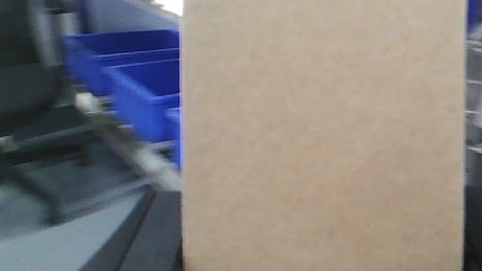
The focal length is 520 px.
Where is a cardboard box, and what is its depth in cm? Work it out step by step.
Location: (328, 87)
Opposite edges: (182, 98), (463, 98)
Span in pixels = 463 - 182 = 281 px
Real span ≈ 4.8 cm
Distance = focal length * real span / span in pixels = 520 * 4.8 / 281 = 8.9 cm
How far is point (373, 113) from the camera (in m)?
0.088
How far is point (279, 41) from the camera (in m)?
0.087
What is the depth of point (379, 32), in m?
0.087
